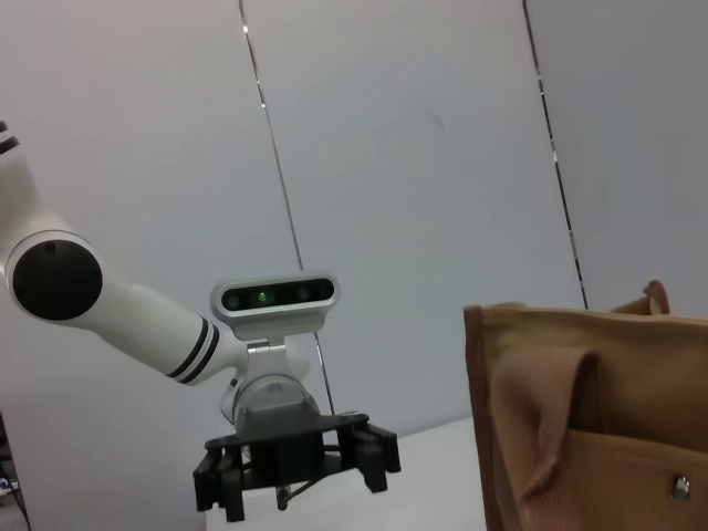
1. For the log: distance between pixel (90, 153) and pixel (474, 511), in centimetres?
62.4 centimeters
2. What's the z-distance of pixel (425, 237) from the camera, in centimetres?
95.2 centimeters
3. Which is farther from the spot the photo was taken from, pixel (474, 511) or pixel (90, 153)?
pixel (90, 153)
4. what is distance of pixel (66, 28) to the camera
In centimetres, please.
84.9 centimeters
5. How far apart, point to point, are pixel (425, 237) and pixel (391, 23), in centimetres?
30.3 centimeters
